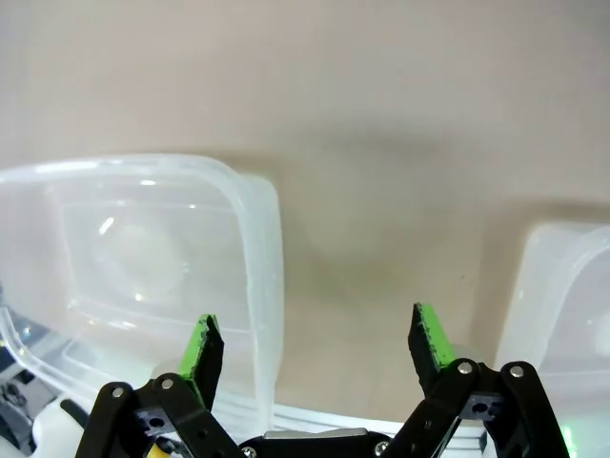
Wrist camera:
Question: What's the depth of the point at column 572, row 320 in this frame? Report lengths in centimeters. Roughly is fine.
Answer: 23 cm.

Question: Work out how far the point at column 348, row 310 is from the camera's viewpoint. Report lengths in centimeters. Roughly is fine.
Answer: 27 cm.

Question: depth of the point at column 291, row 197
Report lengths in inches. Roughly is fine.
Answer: 10 in.

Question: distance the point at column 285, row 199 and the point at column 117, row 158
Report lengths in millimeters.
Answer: 168 mm.

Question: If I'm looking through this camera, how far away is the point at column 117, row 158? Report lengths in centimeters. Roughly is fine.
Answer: 28 cm.

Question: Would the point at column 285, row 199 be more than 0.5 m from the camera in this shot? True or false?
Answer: False.

